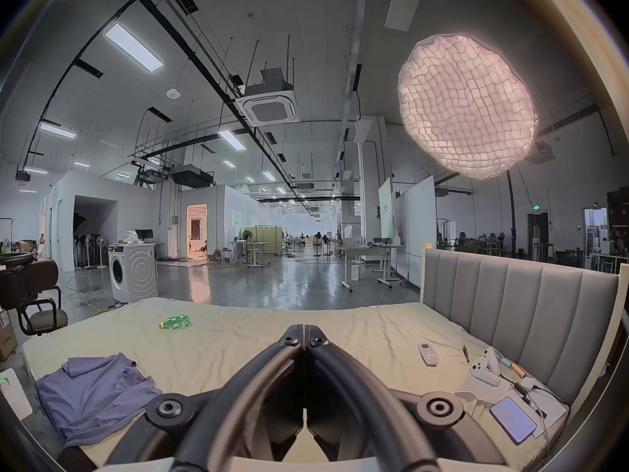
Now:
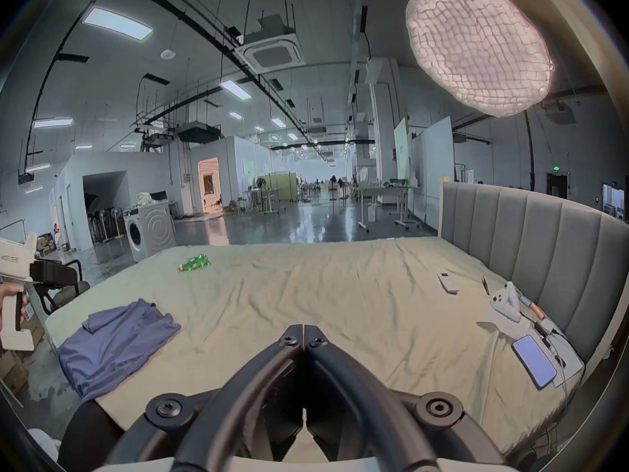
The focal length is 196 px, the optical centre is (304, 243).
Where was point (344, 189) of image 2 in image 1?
[328, 245]
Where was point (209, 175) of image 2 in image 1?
[197, 220]
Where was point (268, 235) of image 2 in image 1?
[251, 290]
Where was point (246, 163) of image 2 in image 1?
[234, 213]
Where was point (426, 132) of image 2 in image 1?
[410, 191]
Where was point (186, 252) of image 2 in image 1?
[168, 306]
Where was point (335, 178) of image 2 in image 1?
[320, 234]
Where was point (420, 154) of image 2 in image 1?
[403, 212]
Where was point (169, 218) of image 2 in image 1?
[153, 261]
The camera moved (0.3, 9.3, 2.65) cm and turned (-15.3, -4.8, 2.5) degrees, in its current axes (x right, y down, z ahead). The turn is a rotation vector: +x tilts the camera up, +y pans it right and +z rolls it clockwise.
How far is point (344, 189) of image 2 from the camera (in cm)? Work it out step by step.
Same point in image 1: (328, 245)
Lens distortion: small
Corrected for the turn = (328, 245) rotated by (15.3, 4.8, -2.5) degrees = (345, 190)
Parallax in x = 345 - 344 = 1 px, too small to triangulate
Depth by eye ~ 691.8 cm
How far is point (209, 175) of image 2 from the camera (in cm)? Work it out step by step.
Same point in image 1: (197, 220)
Lens distortion: too large to triangulate
Depth by eye ~ 695.3 cm
